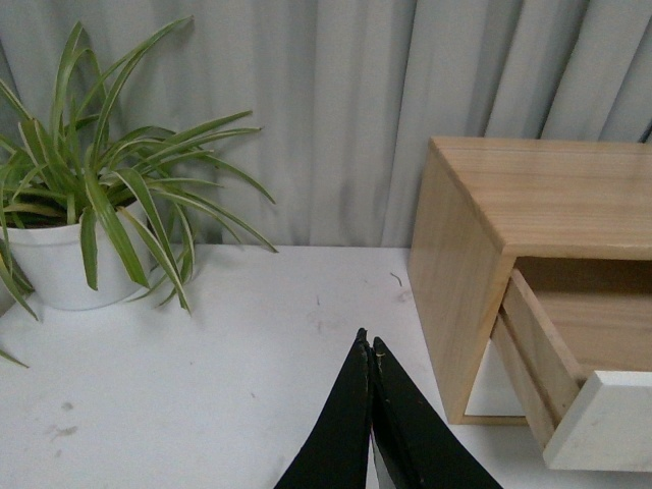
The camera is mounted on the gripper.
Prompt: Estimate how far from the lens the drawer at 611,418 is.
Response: 21.0 cm.

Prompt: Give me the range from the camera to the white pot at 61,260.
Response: 46.0 cm.

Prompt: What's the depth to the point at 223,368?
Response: 45.4 cm.

